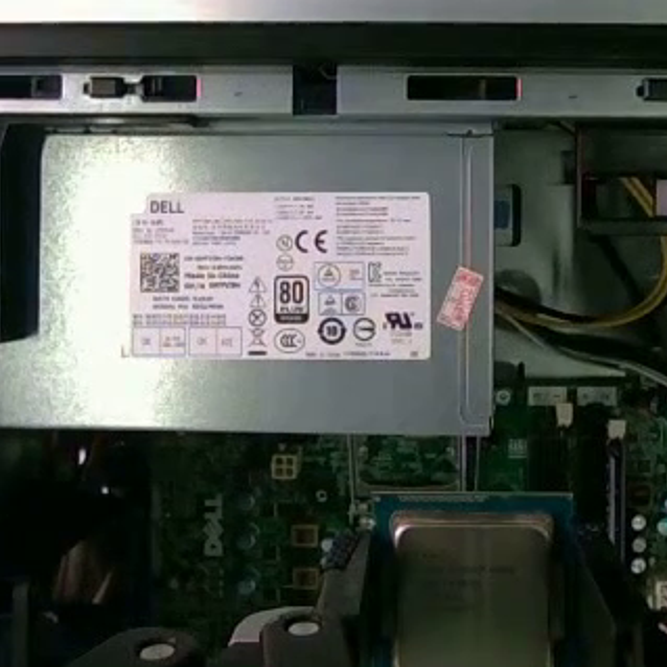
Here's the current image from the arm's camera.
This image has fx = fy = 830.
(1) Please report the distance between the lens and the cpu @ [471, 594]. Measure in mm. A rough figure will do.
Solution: Around 150 mm.
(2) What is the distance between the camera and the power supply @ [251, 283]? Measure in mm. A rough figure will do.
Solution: Around 211 mm.
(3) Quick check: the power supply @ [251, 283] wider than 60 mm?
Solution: Yes.
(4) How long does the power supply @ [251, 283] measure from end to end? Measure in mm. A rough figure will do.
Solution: Around 115 mm.
